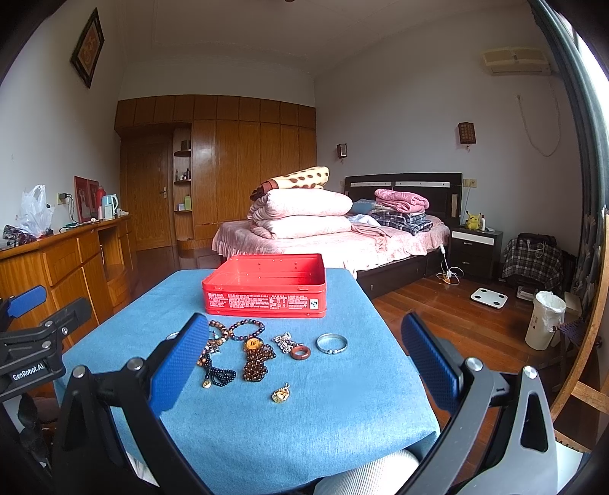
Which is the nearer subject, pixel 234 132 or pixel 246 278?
pixel 246 278

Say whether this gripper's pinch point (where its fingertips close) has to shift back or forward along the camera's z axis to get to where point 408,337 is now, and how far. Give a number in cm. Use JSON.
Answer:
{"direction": "back", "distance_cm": 3.2}

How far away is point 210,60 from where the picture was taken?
110.29 inches

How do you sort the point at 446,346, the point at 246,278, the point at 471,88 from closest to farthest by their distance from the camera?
the point at 446,346 < the point at 246,278 < the point at 471,88

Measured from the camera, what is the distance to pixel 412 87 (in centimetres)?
227.3

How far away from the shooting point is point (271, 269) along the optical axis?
658 millimetres

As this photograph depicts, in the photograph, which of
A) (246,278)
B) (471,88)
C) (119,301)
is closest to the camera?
(246,278)

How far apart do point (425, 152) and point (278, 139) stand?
8.299 ft

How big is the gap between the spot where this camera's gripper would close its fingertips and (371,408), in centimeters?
18.8

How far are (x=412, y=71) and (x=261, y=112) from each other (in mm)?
2583

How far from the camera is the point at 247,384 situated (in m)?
0.262

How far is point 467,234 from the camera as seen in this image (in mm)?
1797

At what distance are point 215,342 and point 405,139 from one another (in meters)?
3.109

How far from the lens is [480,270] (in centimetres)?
171.5

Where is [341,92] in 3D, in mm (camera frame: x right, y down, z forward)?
(632, -2722, 3364)

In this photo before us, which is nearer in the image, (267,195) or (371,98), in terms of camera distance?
(267,195)

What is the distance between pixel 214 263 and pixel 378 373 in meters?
2.959

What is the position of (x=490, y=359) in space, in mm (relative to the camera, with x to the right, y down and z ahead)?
(936, 556, 811)

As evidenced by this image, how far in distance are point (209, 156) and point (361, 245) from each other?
2974 millimetres

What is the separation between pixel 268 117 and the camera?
11.921ft

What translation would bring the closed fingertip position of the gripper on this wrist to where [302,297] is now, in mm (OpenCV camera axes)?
(-6, 52, 301)

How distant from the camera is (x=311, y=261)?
2.130 feet

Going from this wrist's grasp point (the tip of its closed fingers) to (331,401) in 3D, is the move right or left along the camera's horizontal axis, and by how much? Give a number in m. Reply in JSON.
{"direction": "right", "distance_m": 0.030}

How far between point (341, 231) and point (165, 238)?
3.328 metres

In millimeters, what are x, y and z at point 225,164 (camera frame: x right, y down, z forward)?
(-1284, -1382, 3455)

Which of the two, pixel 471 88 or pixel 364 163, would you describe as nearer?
pixel 471 88

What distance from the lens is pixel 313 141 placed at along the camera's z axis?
4178mm
